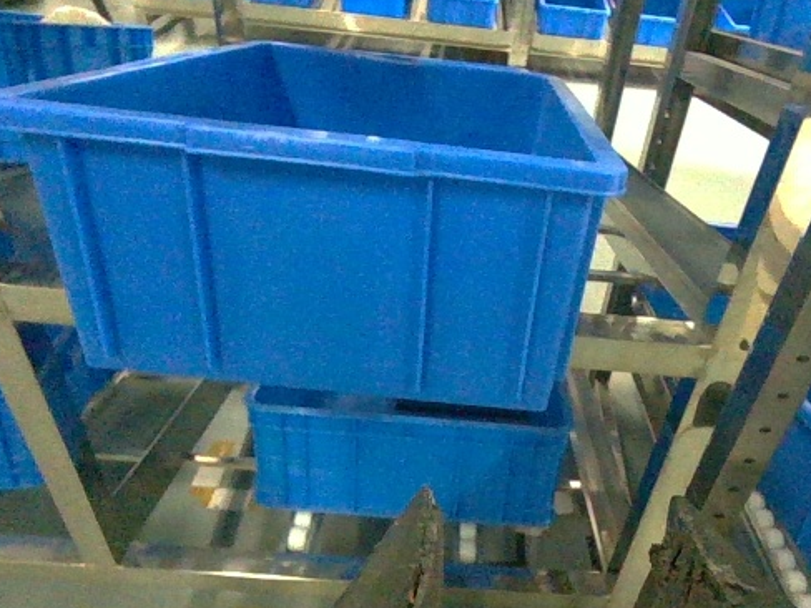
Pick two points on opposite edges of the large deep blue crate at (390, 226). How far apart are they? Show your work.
Physical size ≈ 32.1 cm
Endpoints: (38, 190), (590, 247)
Size in pixels = √((590 − 38)² + (247 − 190)²) = 555 px
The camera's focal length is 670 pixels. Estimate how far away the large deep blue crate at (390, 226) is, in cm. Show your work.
Distance from the camera = focal length × physical size / size in pixels = 670 × 32.1 / 555 = 38.8 cm
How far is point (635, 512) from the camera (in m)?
0.789
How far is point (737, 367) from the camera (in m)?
0.628
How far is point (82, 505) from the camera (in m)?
0.752
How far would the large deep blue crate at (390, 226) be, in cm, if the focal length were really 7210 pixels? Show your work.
Distance from the camera = focal length × physical size / size in pixels = 7210 × 32.1 / 555 = 417.0 cm
